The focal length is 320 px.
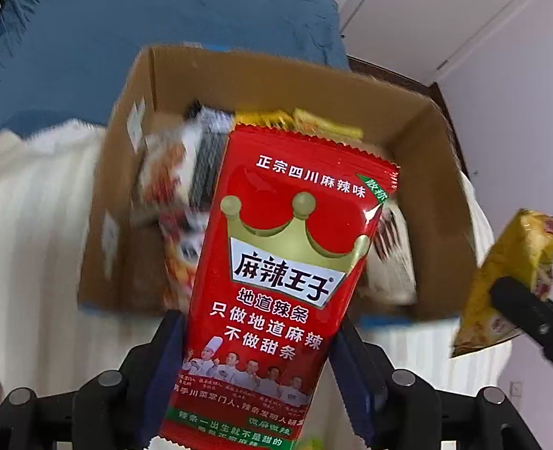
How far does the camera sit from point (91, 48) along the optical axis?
72.7cm

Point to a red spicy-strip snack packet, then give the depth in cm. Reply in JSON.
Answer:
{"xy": [278, 273], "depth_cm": 10.0}

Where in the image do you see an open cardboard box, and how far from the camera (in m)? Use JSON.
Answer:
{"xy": [435, 168], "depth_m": 0.375}

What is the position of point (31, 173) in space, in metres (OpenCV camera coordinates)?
(-0.268, -0.058, 0.278)

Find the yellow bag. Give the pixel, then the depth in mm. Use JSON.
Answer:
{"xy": [509, 254], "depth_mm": 157}

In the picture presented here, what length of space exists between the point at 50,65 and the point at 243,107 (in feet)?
2.383

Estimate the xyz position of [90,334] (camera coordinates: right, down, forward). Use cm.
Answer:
(-18.0, 10.7, 26.7)

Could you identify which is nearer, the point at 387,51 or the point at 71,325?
the point at 71,325

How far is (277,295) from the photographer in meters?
0.100

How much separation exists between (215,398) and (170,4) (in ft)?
3.794

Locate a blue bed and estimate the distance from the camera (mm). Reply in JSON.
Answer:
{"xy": [147, 27], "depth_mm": 810}

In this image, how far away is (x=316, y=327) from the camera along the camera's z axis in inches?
3.96

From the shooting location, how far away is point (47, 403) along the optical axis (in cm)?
6.2

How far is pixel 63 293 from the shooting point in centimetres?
26.7

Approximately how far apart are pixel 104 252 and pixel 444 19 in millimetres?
1940

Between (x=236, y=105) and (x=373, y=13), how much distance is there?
4.906 ft

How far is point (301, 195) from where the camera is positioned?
9.7cm

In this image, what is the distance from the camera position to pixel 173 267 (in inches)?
10.87

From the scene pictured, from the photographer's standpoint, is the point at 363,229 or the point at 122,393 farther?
the point at 363,229

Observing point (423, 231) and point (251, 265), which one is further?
point (423, 231)

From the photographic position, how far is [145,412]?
2.62 inches
